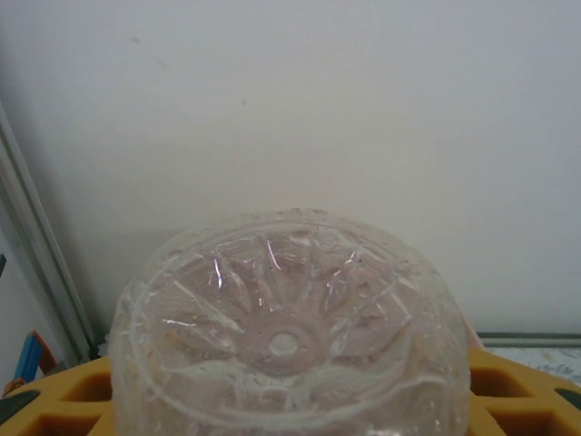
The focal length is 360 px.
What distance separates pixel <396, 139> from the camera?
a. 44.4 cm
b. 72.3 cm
a.
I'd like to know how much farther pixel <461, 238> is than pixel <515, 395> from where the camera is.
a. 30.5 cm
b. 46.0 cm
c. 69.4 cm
b.
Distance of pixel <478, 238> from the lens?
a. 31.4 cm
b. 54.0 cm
b.
